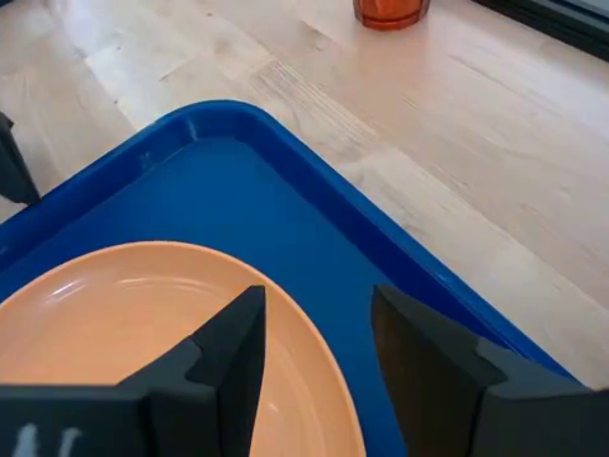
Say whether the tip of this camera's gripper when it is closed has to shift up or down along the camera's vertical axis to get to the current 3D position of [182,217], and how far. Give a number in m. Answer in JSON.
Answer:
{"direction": "up", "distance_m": 0.027}

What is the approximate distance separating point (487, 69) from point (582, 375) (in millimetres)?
219

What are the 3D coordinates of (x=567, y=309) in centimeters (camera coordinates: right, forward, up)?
(13.8, 22.3, -4.3)

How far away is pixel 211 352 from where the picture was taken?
67mm

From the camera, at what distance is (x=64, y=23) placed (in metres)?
0.44

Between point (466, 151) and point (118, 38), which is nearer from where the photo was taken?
point (466, 151)

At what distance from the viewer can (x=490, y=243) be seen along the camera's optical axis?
24.7cm

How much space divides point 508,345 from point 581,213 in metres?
0.10

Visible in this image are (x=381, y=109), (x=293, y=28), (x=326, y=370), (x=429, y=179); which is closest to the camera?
(x=326, y=370)

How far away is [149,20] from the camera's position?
16.50 inches

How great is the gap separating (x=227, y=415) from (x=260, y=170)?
0.803ft

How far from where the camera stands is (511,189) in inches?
10.33

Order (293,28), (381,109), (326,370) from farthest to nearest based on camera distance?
(293,28), (381,109), (326,370)

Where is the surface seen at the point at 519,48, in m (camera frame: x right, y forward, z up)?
(0.163, 0.321, 0.136)

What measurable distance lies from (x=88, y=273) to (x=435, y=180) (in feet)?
0.74

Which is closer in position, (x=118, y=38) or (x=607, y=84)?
(x=607, y=84)

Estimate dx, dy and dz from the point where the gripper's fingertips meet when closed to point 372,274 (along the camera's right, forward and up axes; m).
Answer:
(0.037, 0.137, -0.008)

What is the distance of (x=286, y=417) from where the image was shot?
19.4 cm

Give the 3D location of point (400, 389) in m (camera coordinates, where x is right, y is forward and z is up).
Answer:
(0.020, 0.087, -0.034)

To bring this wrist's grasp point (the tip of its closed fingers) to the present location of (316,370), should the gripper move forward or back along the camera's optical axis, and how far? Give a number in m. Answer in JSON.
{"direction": "forward", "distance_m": 0.080}

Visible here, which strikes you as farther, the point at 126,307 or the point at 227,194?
the point at 227,194

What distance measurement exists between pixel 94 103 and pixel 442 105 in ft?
0.99

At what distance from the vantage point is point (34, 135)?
1.168ft

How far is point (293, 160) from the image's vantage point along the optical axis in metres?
0.28

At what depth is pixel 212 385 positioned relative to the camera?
0.06 meters

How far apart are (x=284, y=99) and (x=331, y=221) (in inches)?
4.86

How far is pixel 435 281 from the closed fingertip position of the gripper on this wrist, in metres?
0.13
